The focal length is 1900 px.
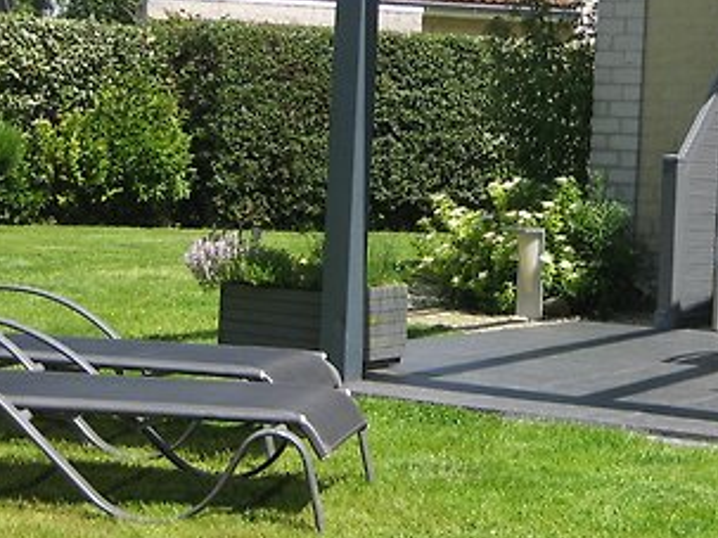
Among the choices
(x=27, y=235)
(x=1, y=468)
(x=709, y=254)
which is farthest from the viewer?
(x=27, y=235)

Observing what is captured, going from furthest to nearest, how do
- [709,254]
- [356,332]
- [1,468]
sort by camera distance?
[709,254] > [356,332] > [1,468]

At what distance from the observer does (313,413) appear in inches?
252

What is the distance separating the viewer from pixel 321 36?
19.3 m

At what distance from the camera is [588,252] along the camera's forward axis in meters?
12.3

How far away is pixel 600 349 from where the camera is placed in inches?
408

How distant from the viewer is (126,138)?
62.3ft

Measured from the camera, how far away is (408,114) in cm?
1981

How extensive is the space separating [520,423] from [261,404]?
1.90 meters

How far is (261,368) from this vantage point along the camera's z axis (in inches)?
279

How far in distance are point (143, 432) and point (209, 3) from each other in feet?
51.6

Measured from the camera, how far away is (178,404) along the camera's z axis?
6277 millimetres

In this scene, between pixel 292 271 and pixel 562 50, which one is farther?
pixel 562 50

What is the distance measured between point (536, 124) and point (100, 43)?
24.1 ft

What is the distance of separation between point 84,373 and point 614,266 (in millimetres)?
5590

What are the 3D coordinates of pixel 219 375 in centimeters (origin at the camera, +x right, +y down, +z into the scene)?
(-50, 39, 705)

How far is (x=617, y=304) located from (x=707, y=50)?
1.85 meters

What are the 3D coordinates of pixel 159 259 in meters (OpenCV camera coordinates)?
(-1.55, -0.08, 15.28)

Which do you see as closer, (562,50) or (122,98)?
(562,50)

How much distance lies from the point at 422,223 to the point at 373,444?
6226 mm

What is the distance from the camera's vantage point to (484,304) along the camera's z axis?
40.9ft

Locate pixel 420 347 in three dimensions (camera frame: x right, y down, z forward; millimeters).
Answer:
(332, 419, 10232)
